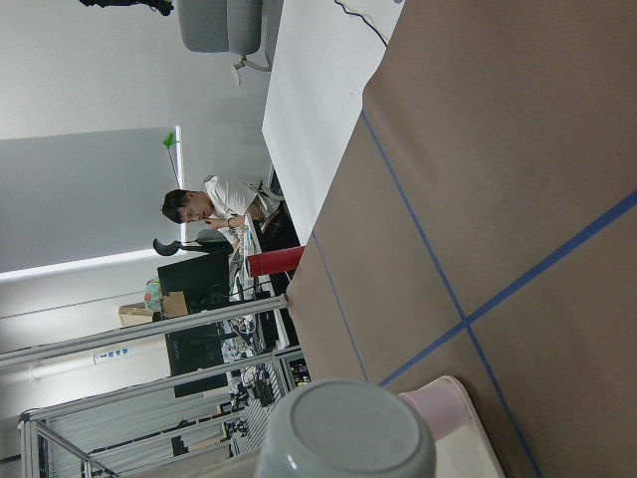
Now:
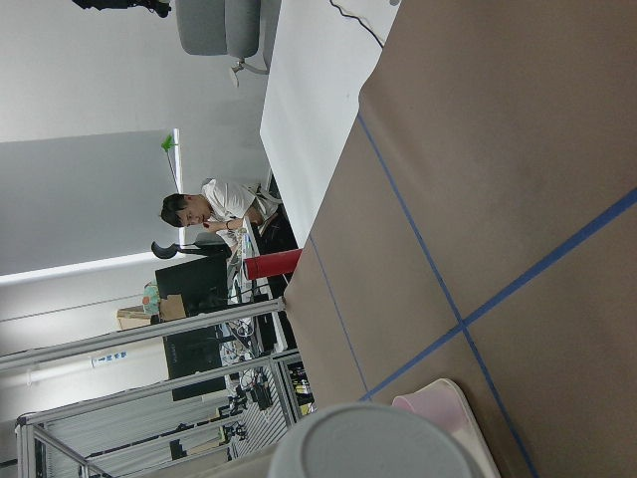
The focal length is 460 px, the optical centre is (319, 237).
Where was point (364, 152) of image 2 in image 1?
[368, 150]
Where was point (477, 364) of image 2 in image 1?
[480, 362]
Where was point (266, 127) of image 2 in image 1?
[268, 125]
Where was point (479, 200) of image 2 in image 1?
[483, 199]
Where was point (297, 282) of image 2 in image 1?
[299, 279]
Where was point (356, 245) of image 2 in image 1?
[359, 243]
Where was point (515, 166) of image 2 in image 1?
[519, 165]
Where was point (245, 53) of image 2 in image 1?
[247, 50]
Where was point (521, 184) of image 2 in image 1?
[525, 183]
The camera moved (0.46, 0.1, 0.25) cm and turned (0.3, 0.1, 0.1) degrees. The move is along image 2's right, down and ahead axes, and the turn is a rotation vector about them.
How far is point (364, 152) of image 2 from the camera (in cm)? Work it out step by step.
Match in image 1: (368, 150)
Lens distortion: small
Corrected for the turn = (368, 150) rotated by (-0.3, -0.1, -0.1) degrees = (367, 152)
Shift in x = 367 - 364 = 3 px, too small to triangulate
Depth by eye: about 80.0 cm
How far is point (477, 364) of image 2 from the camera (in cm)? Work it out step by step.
Match in image 1: (480, 362)
Lens distortion: small
Corrected for the turn = (480, 362) rotated by (-0.3, -0.1, -0.1) degrees = (480, 364)
Shift in x = 480 - 477 = 3 px, too small to triangulate
Depth by eye: about 60.7 cm
